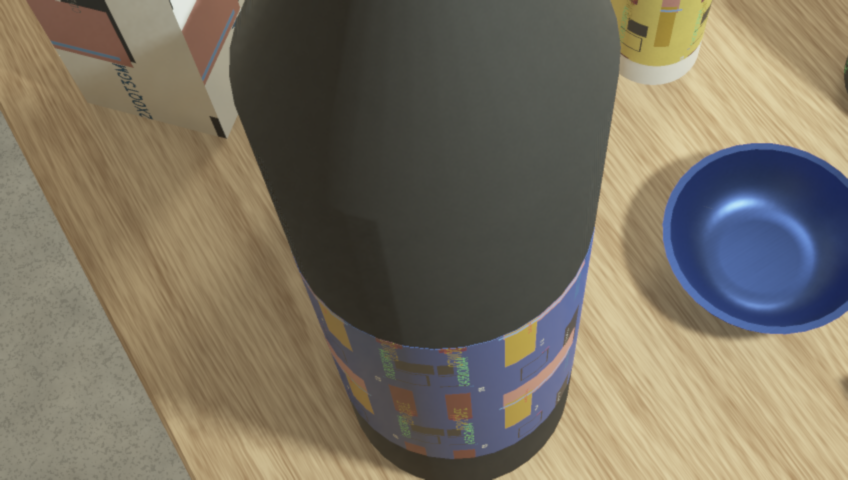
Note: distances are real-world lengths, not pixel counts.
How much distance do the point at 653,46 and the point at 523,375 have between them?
0.199 metres

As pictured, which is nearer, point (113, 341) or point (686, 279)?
point (686, 279)

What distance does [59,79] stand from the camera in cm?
55.0

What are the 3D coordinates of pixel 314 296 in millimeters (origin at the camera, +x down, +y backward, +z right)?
(16, -332, -30)

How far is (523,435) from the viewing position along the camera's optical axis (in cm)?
42.3

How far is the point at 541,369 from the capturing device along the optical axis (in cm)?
36.8

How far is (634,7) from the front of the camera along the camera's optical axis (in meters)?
0.486

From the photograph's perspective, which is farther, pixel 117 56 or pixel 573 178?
pixel 117 56

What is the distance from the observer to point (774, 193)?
0.495m

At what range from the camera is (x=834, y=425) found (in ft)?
1.513

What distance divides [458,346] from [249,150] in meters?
0.237

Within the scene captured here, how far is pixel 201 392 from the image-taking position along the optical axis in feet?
1.582

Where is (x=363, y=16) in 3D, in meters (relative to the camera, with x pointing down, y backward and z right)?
(-0.042, -0.223, -0.011)

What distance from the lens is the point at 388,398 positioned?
0.374m

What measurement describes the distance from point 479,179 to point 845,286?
0.273 meters

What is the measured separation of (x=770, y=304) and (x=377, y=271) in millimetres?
252

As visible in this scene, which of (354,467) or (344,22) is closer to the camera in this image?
(344,22)
